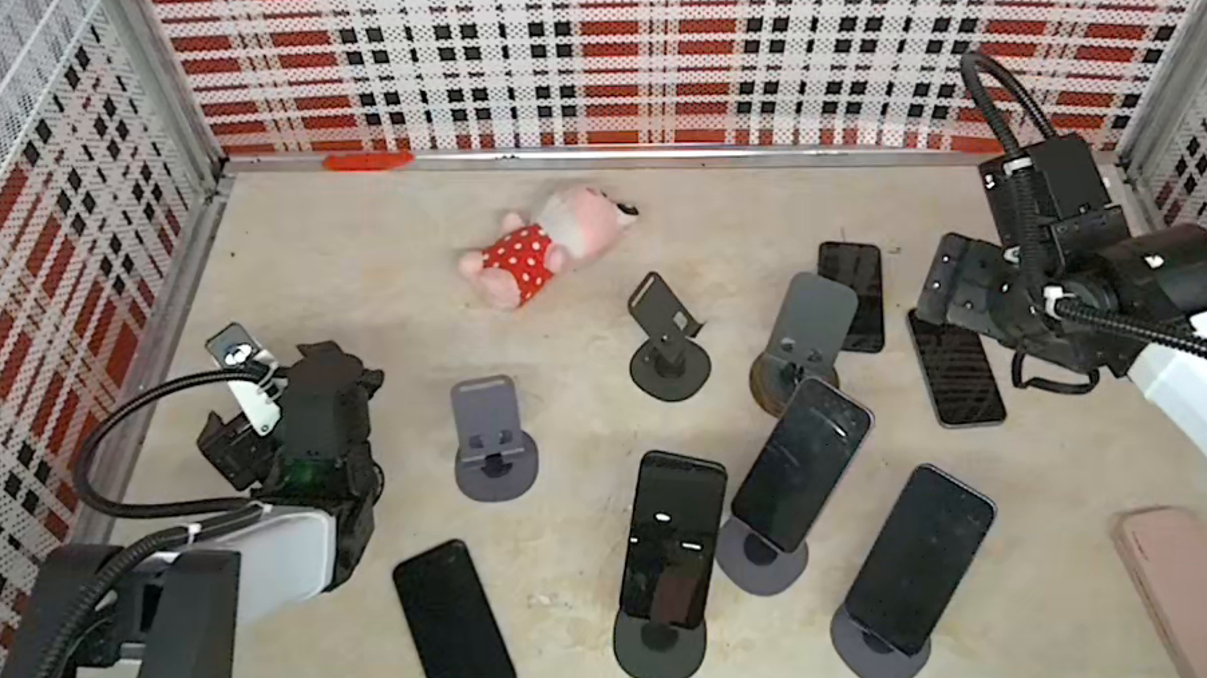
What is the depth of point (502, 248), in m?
1.073
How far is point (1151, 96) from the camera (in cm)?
119.3
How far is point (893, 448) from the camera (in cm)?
99.6
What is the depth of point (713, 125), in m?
1.265
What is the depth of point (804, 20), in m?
1.148
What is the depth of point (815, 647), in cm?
85.9
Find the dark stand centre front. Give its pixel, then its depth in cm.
(649, 650), 85.4 cm
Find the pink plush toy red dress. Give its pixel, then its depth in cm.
(580, 225), 108.1 cm
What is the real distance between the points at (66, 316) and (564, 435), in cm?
51.1
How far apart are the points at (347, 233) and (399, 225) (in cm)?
6.2
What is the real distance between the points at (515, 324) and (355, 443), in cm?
34.4
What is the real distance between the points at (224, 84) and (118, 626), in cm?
82.2
